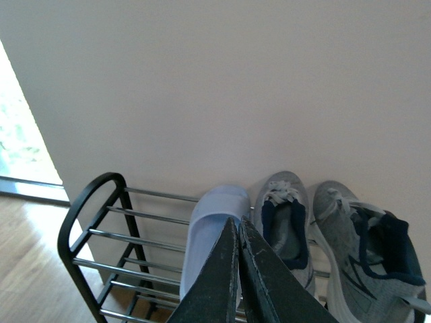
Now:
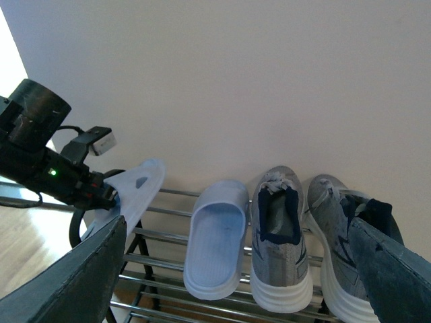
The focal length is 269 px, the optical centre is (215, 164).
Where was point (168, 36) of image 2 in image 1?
[165, 30]
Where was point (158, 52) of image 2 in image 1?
[154, 48]
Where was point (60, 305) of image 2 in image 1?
on the gripper
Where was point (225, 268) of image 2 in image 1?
hidden
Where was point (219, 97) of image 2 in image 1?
[220, 98]
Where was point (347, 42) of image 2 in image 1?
[363, 40]
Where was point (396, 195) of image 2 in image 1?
[407, 204]
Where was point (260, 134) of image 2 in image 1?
[263, 137]
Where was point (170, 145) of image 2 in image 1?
[166, 147]
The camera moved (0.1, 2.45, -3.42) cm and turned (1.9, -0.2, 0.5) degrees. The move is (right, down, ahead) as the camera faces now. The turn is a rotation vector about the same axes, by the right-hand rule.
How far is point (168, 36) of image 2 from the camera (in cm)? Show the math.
In image 1: (165, 30)
Lens distortion: small
With the camera's turn undone = (165, 30) rotated by (-1.9, 0.2, -0.5) degrees = (166, 41)
Disparity in y = 41 − 36 = 5 px, too small to triangulate
Depth by eye ≈ 44.0 cm
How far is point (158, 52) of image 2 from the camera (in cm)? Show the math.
In image 1: (154, 48)
Lens distortion: small
With the camera's turn undone = (154, 48) rotated by (-1.9, 0.2, -0.5) degrees = (155, 59)
Disparity in y = 59 − 52 = 7 px, too small to triangulate
Depth by eye ≈ 45.8 cm
